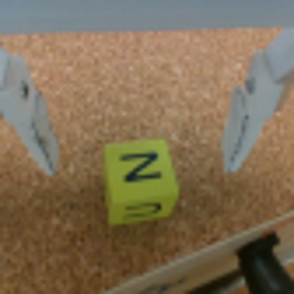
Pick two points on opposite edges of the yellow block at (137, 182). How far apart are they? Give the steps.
Actual size ≈ 3.4 cm
Edge pixels: (106, 182), (176, 182)
Apparent size = 176 - 106 = 70 px
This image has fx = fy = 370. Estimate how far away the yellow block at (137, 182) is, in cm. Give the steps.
Distance from the camera = focal length × actual size / apparent size = 370 × 3.4 / 70 = 18.0 cm
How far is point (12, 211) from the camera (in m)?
0.20
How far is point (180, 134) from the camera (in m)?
0.23
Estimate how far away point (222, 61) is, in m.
0.27
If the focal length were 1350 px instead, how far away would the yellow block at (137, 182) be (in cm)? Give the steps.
Distance from the camera = focal length × actual size / apparent size = 1350 × 3.4 / 70 = 65.6 cm
